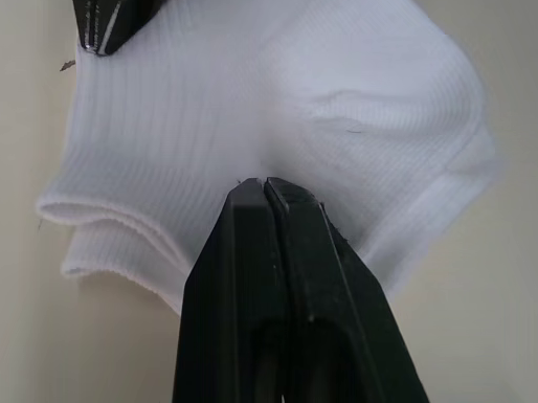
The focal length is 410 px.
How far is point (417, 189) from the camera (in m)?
0.086
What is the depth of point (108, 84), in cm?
10.8
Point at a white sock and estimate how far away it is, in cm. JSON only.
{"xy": [288, 63], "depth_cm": 10.9}
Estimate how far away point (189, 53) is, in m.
0.113
